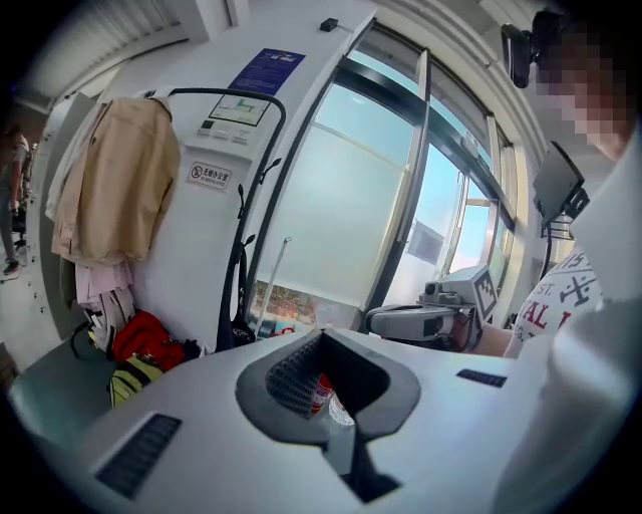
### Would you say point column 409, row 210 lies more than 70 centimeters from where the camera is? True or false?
true

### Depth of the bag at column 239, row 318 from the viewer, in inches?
23.4 inches

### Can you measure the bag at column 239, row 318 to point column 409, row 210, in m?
1.347 meters

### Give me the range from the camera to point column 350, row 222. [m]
1.135 meters

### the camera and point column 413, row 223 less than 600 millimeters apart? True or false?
false

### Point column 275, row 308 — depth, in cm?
129.9 centimeters

